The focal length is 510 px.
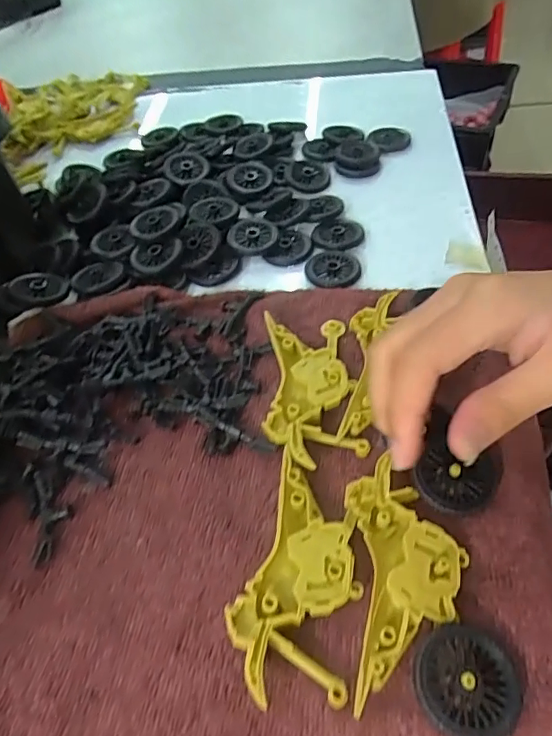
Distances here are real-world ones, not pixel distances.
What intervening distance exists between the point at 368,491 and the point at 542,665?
0.092m

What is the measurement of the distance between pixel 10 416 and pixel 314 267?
0.689ft

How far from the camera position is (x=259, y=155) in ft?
1.449

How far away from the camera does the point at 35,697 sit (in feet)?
0.682

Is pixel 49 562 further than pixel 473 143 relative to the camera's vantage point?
No

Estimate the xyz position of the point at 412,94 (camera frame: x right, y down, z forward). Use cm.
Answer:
(13.8, -27.7, 52.0)

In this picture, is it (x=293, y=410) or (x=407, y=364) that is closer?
(x=407, y=364)

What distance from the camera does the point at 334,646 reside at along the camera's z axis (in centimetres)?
20.8

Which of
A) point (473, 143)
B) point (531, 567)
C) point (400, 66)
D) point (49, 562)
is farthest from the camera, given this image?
point (473, 143)

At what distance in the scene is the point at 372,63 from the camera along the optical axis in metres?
0.567

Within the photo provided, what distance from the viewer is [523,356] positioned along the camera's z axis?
210 millimetres

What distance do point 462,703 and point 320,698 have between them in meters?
0.052

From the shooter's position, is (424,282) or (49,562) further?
(424,282)

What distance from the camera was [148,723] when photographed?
19.8cm

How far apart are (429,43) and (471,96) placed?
784 mm

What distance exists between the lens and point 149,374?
300 mm

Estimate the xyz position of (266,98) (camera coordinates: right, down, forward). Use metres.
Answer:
(-0.011, -0.306, 0.585)

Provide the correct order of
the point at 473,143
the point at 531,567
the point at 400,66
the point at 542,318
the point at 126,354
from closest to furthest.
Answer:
1. the point at 542,318
2. the point at 531,567
3. the point at 126,354
4. the point at 400,66
5. the point at 473,143

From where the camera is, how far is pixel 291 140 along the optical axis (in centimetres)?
46.7

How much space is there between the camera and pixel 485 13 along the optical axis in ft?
6.639

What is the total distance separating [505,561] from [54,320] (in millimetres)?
287

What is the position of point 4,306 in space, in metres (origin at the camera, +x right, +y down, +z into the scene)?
(-0.177, -0.040, 0.337)

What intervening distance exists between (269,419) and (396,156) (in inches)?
11.53
